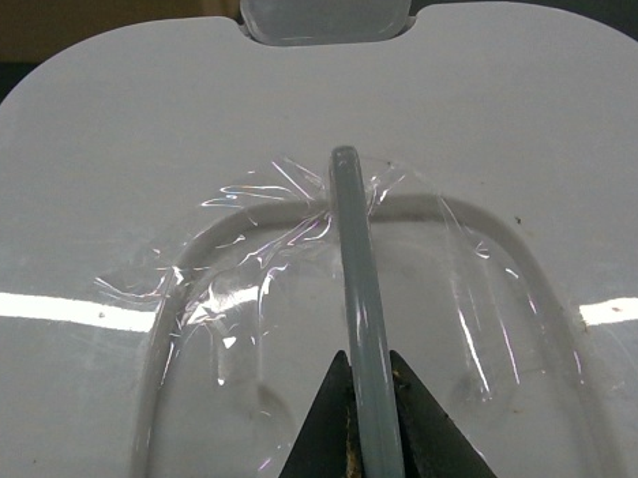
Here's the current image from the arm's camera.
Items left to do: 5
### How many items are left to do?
There are 5 items left to do.

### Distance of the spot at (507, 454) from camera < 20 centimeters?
Yep

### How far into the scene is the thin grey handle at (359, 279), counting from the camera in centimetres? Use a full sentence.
Relative to the camera, the thin grey handle at (359, 279) sits at a depth of 8.9 centimeters.

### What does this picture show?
A dark gripper is at a thin grey rod, with crinkled clear plastic film around it, above a pale grey plastic surface.

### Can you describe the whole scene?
A pale grey plastic surface with rounded corners and a raised or grooved arch fills most of the view. Crinkled clear film lies over the arch, and a slim grey rod runs from the film down to the dark, pointed jaws at the bottom. Bright streaks of light reflect off the surface, and there is a brown area in the top left corner.

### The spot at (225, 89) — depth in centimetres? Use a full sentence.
The spot at (225, 89) lies at roughly 18.0 centimeters from the camera.

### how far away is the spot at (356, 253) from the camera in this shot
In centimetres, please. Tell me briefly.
The spot at (356, 253) sits 9.0 centimeters from the camera.

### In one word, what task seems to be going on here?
Grasping

